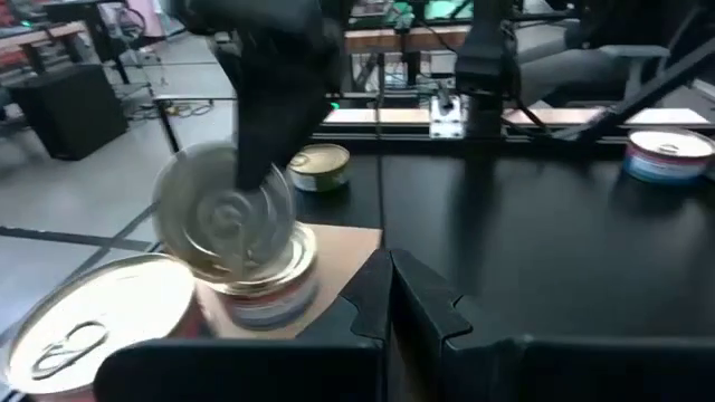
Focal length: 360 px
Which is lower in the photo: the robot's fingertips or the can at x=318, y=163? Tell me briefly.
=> In the photo, the robot's fingertips appear lower than the can at x=318, y=163.
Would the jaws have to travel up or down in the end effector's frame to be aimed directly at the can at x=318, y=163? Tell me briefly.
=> Move down.
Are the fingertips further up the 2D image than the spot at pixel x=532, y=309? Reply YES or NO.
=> YES.
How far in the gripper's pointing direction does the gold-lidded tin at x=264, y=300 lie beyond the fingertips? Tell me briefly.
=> 0.113 metres along the approach axis.
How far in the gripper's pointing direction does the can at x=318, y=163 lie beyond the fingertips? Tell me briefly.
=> 0.396 metres along the approach axis.
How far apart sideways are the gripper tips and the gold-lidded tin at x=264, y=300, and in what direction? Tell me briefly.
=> Close to 0.076 metres left.
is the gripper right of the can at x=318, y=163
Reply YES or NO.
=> YES
